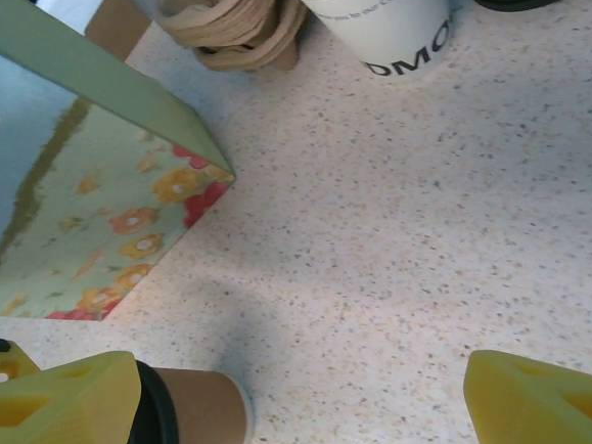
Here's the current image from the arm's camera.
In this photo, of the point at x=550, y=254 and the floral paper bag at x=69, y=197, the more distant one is the floral paper bag at x=69, y=197.
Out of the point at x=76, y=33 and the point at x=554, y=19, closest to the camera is the point at x=554, y=19.
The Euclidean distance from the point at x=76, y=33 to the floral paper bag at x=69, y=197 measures 0.117 metres.
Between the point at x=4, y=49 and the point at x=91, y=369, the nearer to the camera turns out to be the point at x=91, y=369.
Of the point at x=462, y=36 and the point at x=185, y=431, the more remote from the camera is the point at x=462, y=36.
